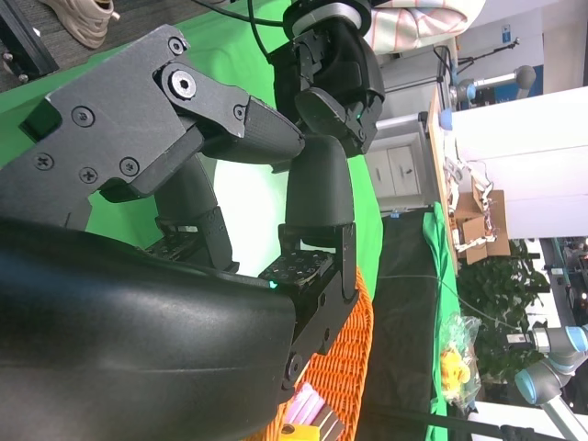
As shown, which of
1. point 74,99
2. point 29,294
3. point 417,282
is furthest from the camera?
point 417,282

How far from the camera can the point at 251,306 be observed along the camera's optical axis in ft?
0.28

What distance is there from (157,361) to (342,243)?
0.295 ft

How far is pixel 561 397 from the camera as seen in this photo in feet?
4.56

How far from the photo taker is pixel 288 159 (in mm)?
145

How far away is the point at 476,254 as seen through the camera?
231.2 centimetres

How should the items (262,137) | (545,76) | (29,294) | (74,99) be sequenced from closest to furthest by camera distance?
(29,294) < (74,99) < (262,137) < (545,76)

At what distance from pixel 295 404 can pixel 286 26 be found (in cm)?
37.4

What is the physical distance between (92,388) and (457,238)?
2372mm

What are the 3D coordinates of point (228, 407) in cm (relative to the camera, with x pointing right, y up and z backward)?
(-1.6, -4.2, -8.0)

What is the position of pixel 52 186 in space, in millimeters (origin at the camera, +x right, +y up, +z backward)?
(-52, 7, -75)

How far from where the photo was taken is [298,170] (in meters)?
0.15

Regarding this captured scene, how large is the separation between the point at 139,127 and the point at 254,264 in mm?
333

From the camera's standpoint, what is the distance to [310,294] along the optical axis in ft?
0.43

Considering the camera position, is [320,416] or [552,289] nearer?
[320,416]

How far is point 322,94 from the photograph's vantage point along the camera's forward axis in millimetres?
223

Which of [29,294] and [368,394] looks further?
[368,394]

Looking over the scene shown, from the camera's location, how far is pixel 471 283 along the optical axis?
4.03 metres

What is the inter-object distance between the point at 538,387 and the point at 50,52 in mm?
1906

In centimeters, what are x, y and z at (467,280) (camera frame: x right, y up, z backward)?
(192.1, -69.3, -403.5)

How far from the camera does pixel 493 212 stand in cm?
233.3

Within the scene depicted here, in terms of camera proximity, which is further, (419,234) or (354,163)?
(419,234)

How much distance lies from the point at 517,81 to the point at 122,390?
125.15 inches
